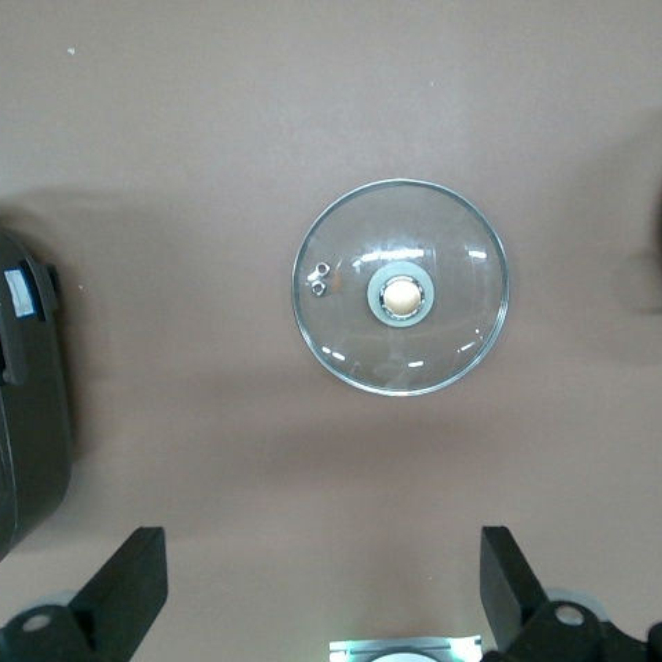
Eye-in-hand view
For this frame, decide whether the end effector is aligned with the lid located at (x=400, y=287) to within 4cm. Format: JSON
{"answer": false}
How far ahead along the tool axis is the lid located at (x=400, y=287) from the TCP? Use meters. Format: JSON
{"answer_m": 0.402}
